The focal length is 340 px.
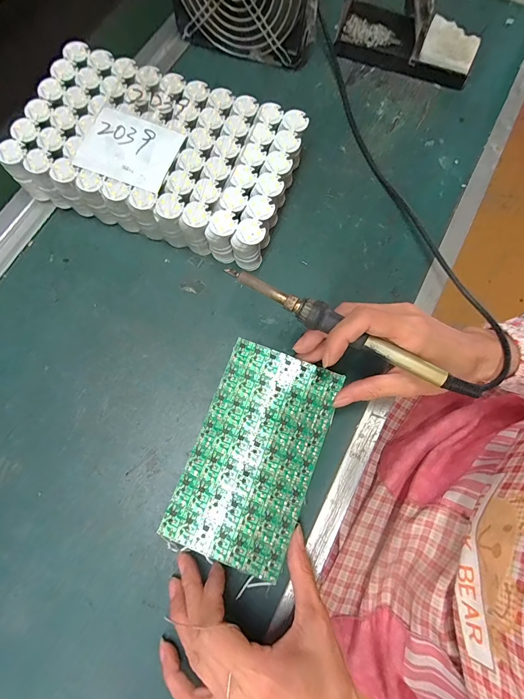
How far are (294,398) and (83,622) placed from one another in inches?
9.27

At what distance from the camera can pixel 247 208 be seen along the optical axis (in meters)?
0.296

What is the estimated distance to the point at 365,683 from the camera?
0.341 metres

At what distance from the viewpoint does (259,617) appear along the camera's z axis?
0.258 meters

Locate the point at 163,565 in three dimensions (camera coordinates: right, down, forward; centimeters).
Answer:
(-7.8, 17.1, 26.6)

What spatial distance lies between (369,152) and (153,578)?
46.1 cm

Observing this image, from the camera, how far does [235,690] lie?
0.664 ft

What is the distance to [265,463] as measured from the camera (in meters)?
0.271

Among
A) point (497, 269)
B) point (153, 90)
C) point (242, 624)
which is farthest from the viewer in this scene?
point (497, 269)

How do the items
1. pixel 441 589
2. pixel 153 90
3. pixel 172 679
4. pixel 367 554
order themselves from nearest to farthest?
pixel 172 679 < pixel 441 589 < pixel 153 90 < pixel 367 554

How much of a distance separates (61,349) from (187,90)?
0.896ft

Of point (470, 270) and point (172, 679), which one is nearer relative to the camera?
point (172, 679)

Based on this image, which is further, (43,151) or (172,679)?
(43,151)

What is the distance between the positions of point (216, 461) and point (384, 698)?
0.307 metres

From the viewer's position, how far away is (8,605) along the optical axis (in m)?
0.260

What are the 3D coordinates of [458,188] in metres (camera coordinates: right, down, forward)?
(0.212, -0.174, 0.364)

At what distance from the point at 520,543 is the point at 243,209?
1.042 feet

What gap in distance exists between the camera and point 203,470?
10.70 inches

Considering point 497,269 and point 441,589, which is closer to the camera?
point 441,589

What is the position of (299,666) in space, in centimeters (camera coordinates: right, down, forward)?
(2.3, 19.9, 21.1)

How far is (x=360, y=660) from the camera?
0.336 meters

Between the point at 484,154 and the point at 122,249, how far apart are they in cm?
40.3

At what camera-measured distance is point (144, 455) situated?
11.42 inches
